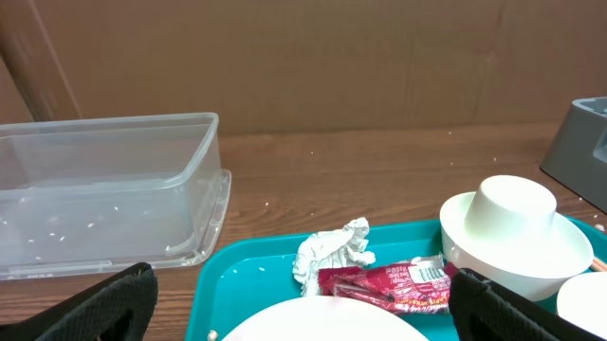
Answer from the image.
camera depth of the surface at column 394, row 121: 61 cm.
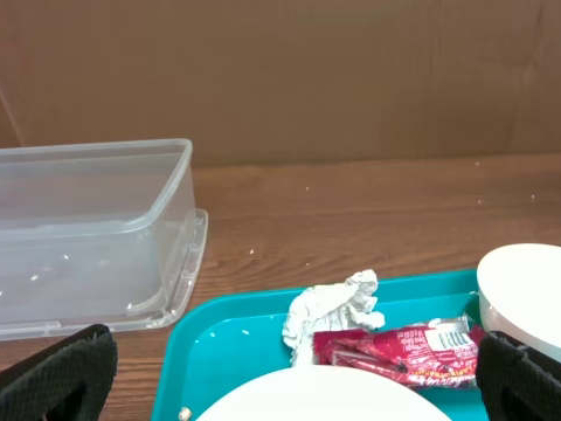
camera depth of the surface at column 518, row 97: 56 cm.
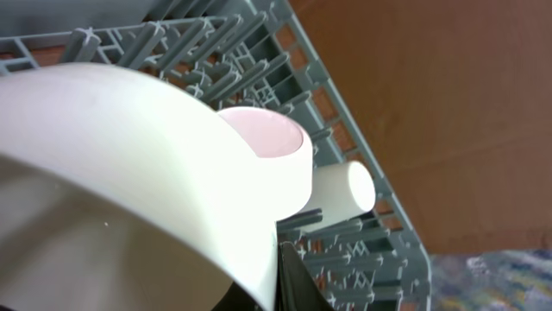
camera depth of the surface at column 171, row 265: 13 cm.
